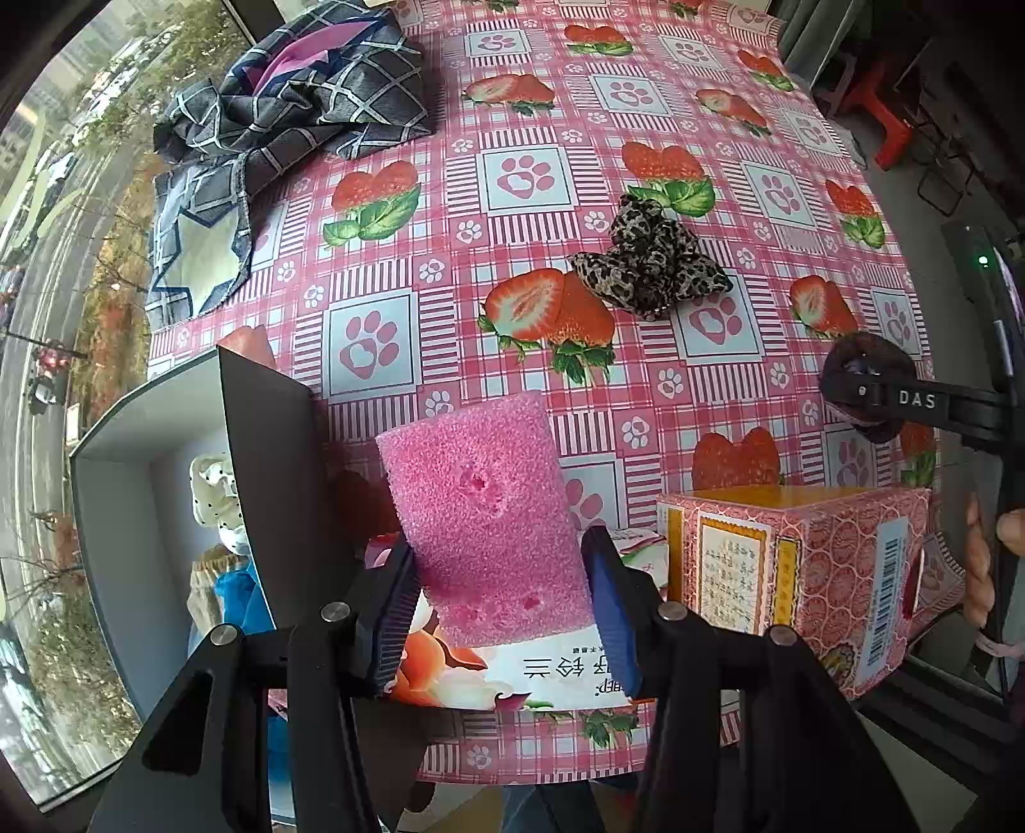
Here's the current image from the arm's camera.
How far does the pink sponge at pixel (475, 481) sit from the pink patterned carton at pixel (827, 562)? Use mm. Taking depth into account, the pink patterned carton at pixel (827, 562) and the pink sponge at pixel (475, 481) are 114 mm apart.
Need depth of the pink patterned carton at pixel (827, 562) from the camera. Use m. Relative to the camera, the pink patterned carton at pixel (827, 562) sits at a depth of 0.087 m.
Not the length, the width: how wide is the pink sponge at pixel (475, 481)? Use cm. The physical width of the pink sponge at pixel (475, 481) comes out to 4.7 cm.
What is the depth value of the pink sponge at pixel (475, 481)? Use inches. The pink sponge at pixel (475, 481) sits 4.4 in from the camera.
